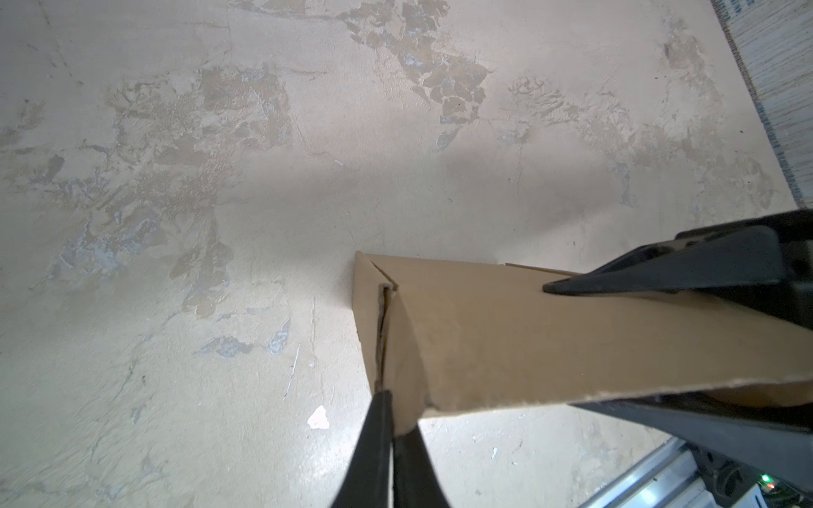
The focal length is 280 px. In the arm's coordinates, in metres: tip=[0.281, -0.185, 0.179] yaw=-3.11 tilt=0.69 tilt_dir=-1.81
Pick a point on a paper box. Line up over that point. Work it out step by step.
Paper box: at (549, 343)
Going straight down, the gripper lands at: (347, 345)
Error right in the image ≈ 0.050 m
Error up in the image ≈ 0.020 m
Image right, in the arm's axes = (cos(yaw), sin(yaw)) = (cos(-3.11), sin(-3.11)) = (-1.000, -0.032)
Image up, in the arm's axes = (-sin(yaw), cos(yaw)) = (0.032, -1.000)
Move = error right · image right + error up · image up = 0.050 · (-1.000, -0.032) + 0.020 · (0.032, -1.000) = (-0.049, -0.022) m
New position = tip + move = (0.281, -0.185) + (-0.049, -0.022) = (0.232, -0.207) m
Length of the move = √((-0.049)² + (-0.022)²) = 0.054 m
Lined up already (within 0.02 m)? 0.054 ≥ 0.02, so no
